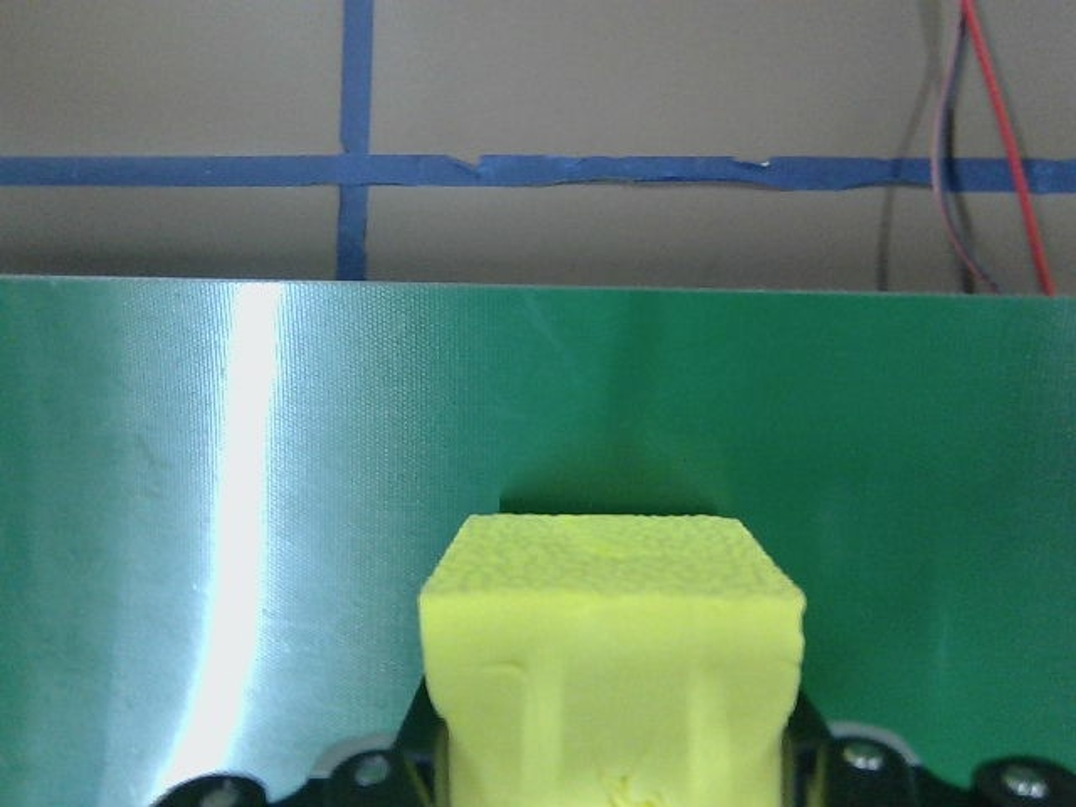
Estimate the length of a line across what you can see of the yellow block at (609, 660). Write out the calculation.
True size: about 6.1 cm
Endpoints: (424, 660), (801, 660)
Apparent size = 801 - 424 = 377 px
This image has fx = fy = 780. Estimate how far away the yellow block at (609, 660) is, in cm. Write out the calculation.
Distance = focal length * true size / apparent size = 780 * 6.1 / 377 = 12.6 cm
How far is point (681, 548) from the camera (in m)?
0.152
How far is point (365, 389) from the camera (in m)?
0.188
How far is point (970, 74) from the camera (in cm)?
22.8
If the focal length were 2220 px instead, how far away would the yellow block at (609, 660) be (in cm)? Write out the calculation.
Distance = focal length * true size / apparent size = 2220 * 6.1 / 377 = 35.9 cm
